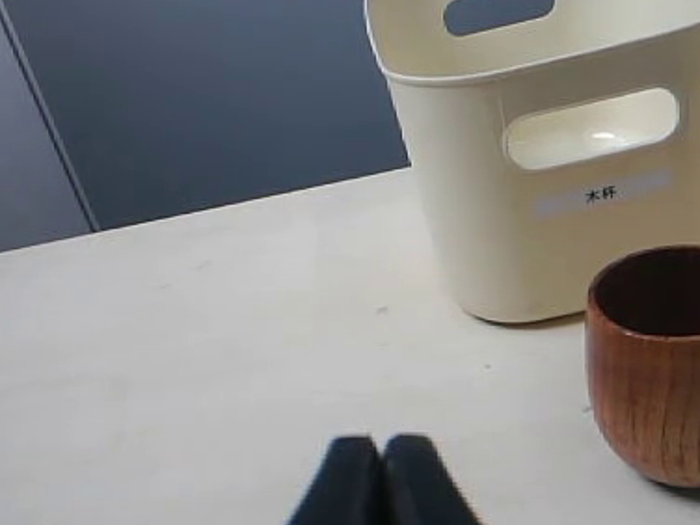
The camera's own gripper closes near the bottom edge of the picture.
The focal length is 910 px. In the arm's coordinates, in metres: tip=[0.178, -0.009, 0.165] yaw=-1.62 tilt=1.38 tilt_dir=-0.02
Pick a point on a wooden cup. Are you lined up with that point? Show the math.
Wooden cup: at (691, 363)
Where the gripper would land if lowered straight down: below the image
Offset right in the image ≈ 0.093 m
Offset up in the image ≈ 0.183 m
Image right, in the arm's axes = (cos(yaw), sin(yaw)) = (cos(-1.62), sin(-1.62)) = (-0.049, -0.999)
Image up, in the arm's axes = (-sin(yaw), cos(yaw)) = (0.999, -0.049)
Move = offset right × image right + offset up × image up = 0.093 × (-0.049, -0.999) + 0.183 × (0.999, -0.049) = (0.178, -0.102) m
Goal = tip + move = (0.178, -0.009) + (0.178, -0.102) = (0.356, -0.111) m
Distance to move = √(0.178² + (-0.102)²) = 0.205 m
Lined up (within 0.02 m)? 0.205 ≥ 0.02, so no
